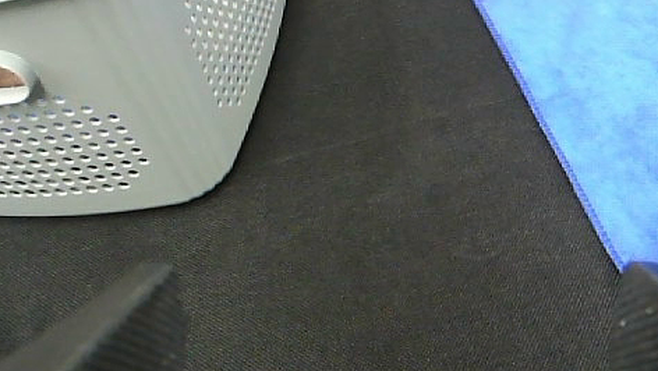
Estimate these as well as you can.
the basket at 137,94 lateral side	left
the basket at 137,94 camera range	15 inches
